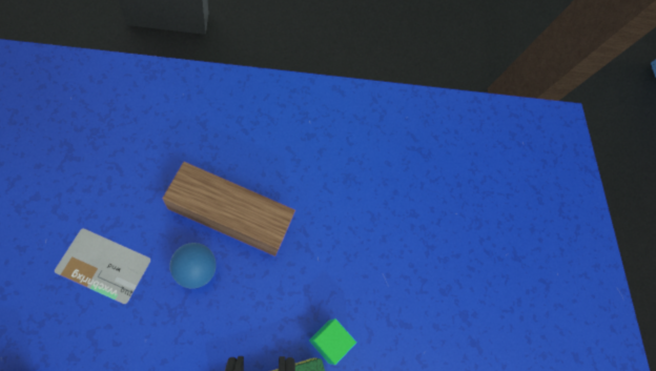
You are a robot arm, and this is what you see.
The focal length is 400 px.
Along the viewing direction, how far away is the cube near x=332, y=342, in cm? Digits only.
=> 41.1
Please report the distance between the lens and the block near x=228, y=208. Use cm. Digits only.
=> 43.1
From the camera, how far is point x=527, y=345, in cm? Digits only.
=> 49.0
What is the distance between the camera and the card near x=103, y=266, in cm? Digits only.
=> 41.5
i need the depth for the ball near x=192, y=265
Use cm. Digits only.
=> 39.3
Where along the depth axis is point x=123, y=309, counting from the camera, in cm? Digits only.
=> 40.5
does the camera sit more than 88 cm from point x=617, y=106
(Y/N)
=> Y
